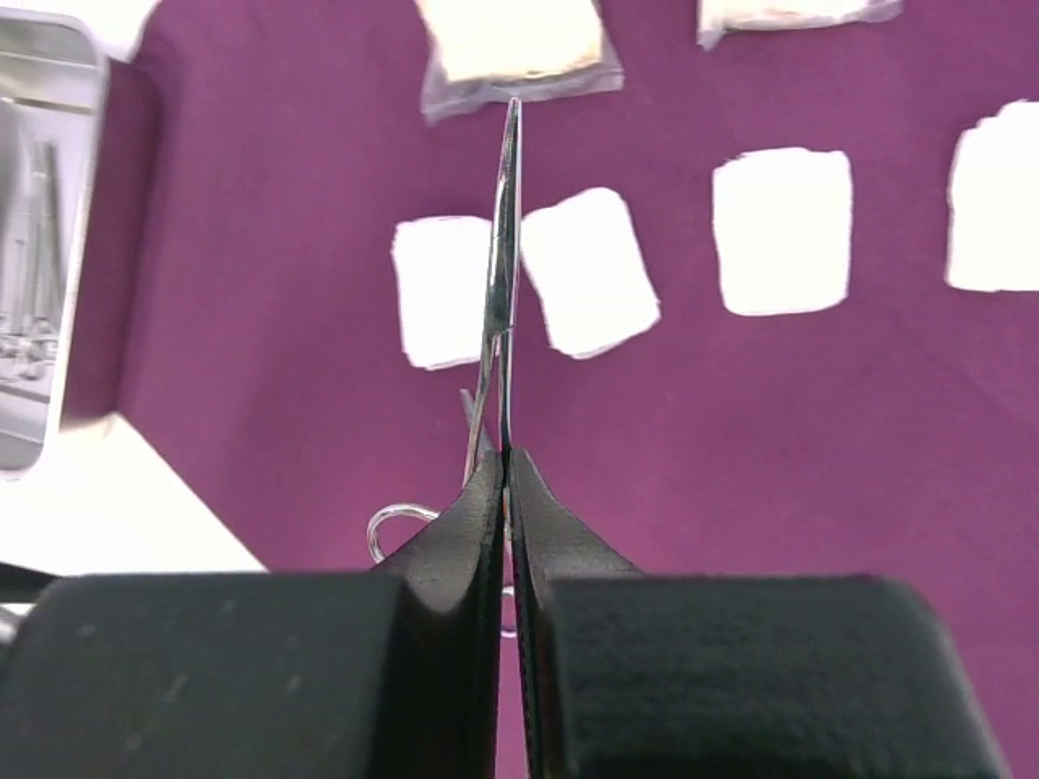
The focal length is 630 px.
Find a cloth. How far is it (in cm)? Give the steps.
Location: (582, 255)
Opposite edges: (564, 201), (612, 347)
Span in pixels = sqrt((612 - 564)**2 + (347 - 201)**2) = 154 px
Actual span ~ 7.2 cm
Depth = focal length * actual span / span in pixels = 630 * 7.2 / 154 = 29.5 cm
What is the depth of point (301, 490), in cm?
33.9
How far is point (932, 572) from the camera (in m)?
0.28
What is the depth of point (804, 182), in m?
0.28
